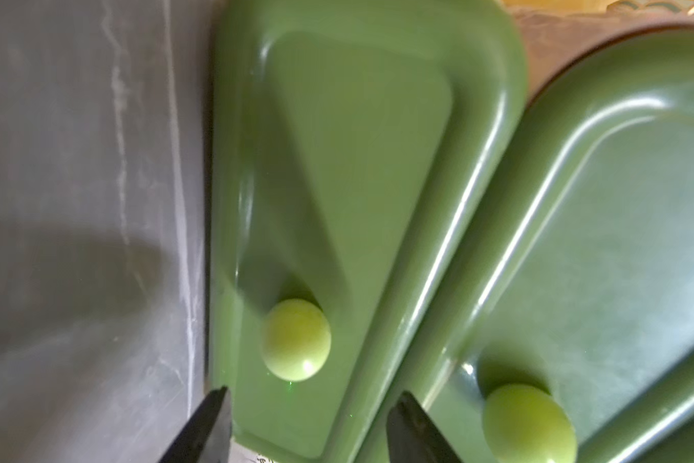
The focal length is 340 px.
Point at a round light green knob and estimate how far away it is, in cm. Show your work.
Position in the image: (529, 433)
Edge pixels: (495, 456), (563, 411)
Span in the image = sqrt((563 - 495)**2 + (456 - 411)**2) = 82 px
Real span ~ 2.3 cm
Distance from the camera = focal length * real span / span in the image = 340 * 2.3 / 82 = 9.5 cm
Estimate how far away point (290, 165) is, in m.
0.094
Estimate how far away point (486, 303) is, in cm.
9.5
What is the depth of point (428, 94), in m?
0.076
